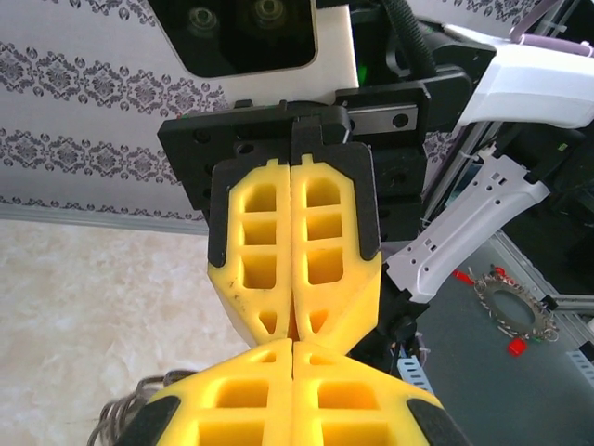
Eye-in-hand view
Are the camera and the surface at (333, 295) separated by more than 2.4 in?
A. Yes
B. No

A

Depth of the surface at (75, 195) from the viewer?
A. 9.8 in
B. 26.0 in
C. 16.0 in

B

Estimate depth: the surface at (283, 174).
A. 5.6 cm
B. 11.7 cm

B

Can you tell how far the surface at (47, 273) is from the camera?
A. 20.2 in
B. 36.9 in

A

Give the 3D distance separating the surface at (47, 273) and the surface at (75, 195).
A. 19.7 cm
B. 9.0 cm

A

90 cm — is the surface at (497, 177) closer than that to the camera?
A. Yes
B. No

A

